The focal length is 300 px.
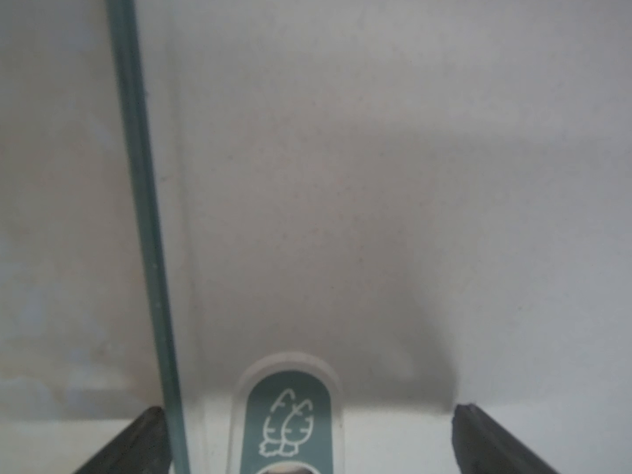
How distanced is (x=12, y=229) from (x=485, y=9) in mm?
120

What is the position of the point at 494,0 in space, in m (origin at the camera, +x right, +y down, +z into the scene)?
(0.038, -0.048, 0.066)

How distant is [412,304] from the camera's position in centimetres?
9.1

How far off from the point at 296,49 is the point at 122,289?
7.1cm

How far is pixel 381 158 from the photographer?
74mm

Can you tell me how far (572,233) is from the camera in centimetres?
9.0

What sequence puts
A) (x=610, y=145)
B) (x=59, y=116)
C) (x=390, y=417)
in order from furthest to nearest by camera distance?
(x=390, y=417)
(x=610, y=145)
(x=59, y=116)

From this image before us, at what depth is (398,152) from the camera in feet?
0.244

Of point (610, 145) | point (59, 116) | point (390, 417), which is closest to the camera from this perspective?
point (59, 116)

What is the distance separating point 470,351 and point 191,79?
11.0 cm

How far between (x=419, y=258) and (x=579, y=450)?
109 millimetres

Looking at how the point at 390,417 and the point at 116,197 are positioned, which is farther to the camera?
the point at 390,417

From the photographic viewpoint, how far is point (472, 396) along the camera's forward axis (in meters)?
0.108

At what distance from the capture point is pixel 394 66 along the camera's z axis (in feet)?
0.221

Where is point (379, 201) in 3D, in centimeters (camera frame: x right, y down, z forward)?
(1.6, -0.9, 7.8)

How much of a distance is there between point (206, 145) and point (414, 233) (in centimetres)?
5.8

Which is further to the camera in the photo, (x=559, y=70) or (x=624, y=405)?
(x=624, y=405)

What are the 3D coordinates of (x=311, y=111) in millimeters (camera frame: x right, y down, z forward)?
(-1, -27, 68)

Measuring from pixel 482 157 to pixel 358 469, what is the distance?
4.28 inches

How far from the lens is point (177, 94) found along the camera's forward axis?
6.3cm

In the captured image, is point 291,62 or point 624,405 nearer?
point 291,62

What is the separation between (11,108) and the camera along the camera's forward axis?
59 mm

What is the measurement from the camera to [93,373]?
0.083 m
